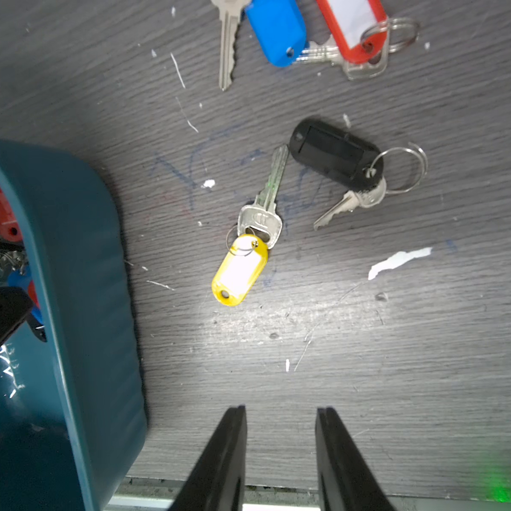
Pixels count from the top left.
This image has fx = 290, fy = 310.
Turned a quarter turn clockwise, would the yellow tag at (245, 259) sit above the black-tagged key at (339, 155) in the picture?
[a] yes
[b] no
a
If you spun the picture half a turn, which of the yellow tag at (245, 259) or the black-tagged key at (339, 155) would sit higher in the frame?
[a] the yellow tag
[b] the black-tagged key
a
Someone named the side of the yellow tag at (245, 259) that the black-tagged key at (339, 155) is on and got it wrong. Which side did they name, right or left?
[a] right
[b] left
b
To move the red-tagged key at (350, 16) farther from the middle of the picture, which way would it have to go, right or left?
[a] right
[b] left
a
